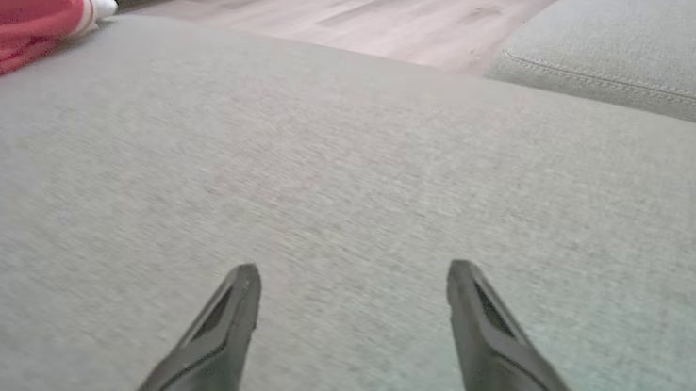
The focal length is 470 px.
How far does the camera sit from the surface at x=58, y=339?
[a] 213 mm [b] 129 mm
b

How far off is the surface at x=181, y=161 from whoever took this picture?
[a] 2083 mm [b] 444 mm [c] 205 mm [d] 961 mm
c

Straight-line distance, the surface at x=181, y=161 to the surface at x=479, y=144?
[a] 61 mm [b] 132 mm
b

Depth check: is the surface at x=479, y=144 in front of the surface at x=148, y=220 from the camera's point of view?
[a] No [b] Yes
a

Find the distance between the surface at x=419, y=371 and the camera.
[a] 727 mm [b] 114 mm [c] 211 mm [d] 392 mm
b

